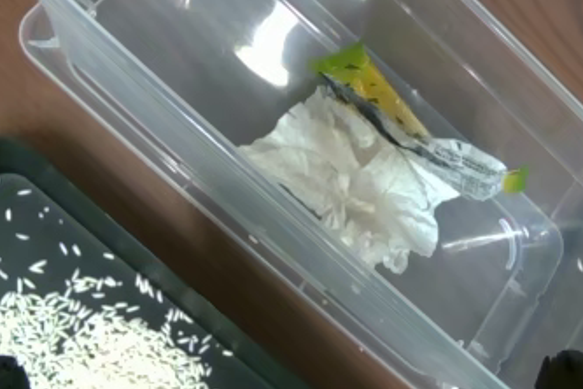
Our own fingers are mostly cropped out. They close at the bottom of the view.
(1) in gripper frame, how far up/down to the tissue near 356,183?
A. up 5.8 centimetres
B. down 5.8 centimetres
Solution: B.
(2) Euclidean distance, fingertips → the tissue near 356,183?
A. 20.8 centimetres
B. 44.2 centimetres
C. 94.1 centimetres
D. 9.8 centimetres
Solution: A.
